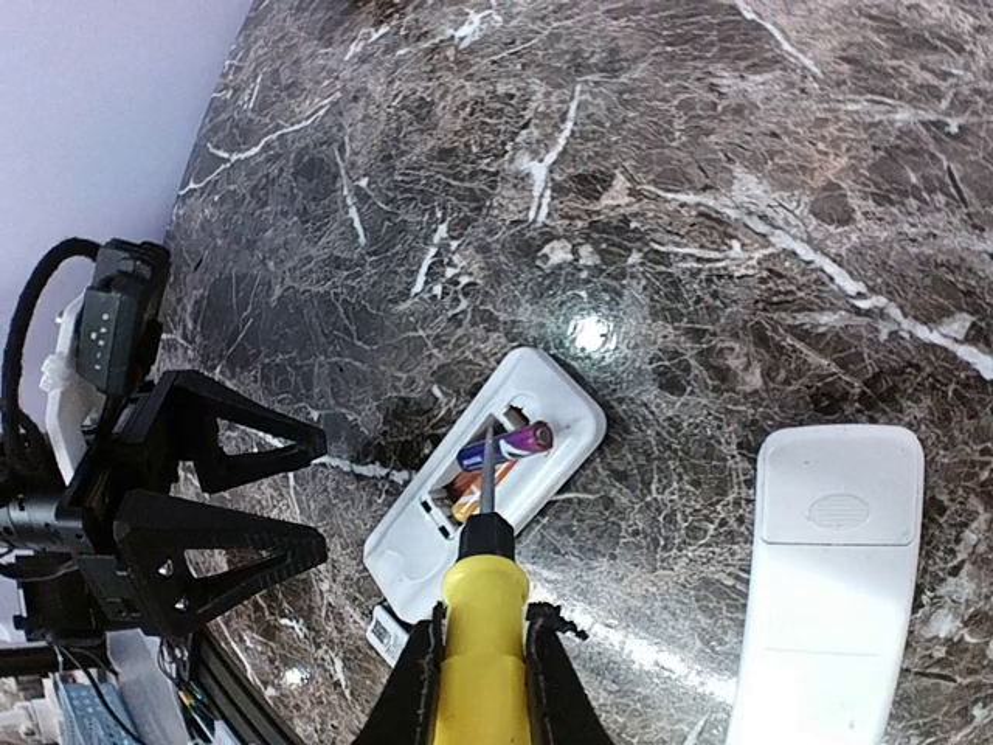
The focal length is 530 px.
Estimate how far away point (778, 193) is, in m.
0.162
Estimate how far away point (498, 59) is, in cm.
24.6
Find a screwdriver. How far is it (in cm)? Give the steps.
Position in the image: (484, 590)
Endpoints: (444, 584), (528, 584)
Size in pixels = 528 - 444 = 84 px
Physical size ≈ 1.7 cm
Distance = focal length * physical size / size in pixels = 530 * 1.7 / 84 = 10.7 cm
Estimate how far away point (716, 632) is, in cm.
15.9
